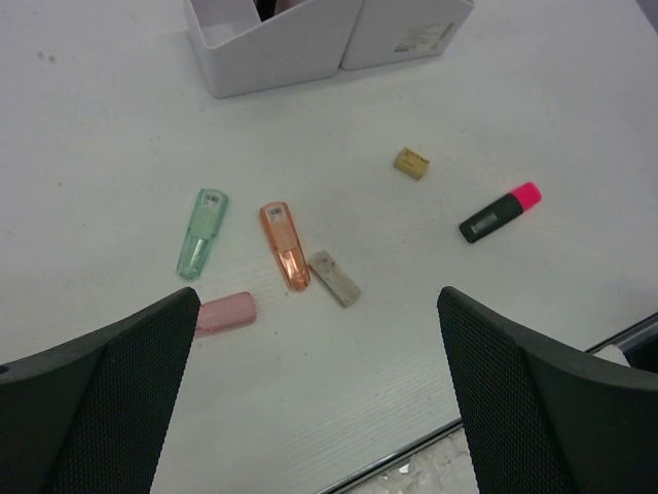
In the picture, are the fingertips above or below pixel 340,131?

below

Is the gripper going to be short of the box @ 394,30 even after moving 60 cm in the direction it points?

no

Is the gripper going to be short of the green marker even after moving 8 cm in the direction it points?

yes

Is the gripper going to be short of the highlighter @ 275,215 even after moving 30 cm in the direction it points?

no

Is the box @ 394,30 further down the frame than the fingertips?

no

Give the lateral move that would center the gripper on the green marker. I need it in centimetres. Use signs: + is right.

-10.3

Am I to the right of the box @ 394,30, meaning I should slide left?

no

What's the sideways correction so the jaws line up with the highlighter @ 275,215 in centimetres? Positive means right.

-4.6

